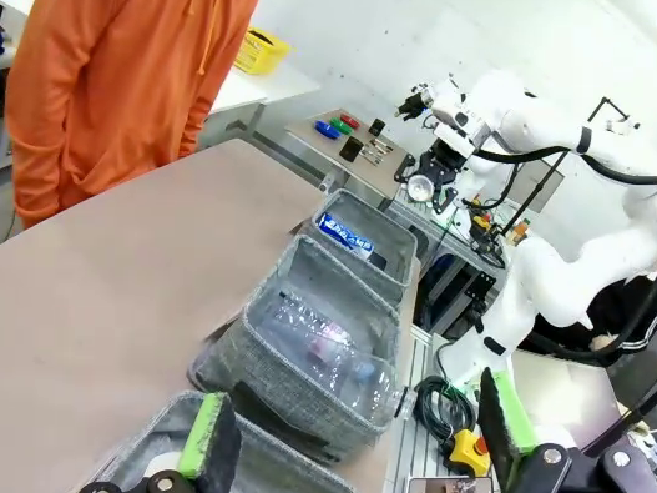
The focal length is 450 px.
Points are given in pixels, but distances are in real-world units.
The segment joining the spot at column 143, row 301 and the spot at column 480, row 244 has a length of 1.69 metres.
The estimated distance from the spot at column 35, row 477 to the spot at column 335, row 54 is 3.24 metres.
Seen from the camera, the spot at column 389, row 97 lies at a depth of 3.14 metres.
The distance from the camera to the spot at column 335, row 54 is 3.11 metres.
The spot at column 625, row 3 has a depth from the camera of 2.26 metres.
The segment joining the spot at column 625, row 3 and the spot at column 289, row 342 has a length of 3.18 metres.
